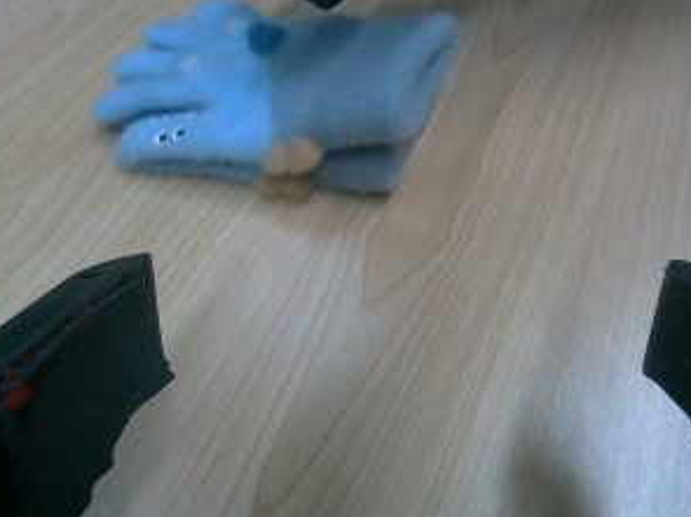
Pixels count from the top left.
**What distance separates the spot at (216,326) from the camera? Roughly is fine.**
The spot at (216,326) sits about 14 centimeters away.

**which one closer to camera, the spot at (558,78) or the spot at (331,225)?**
The spot at (331,225), by the look of it.

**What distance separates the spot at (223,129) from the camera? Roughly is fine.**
Close to 17 centimeters.

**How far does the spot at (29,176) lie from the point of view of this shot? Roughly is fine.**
Approximately 19 centimeters.

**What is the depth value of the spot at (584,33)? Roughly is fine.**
It's about 21 centimeters away.

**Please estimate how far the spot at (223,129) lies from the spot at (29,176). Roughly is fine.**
About 8 centimeters.

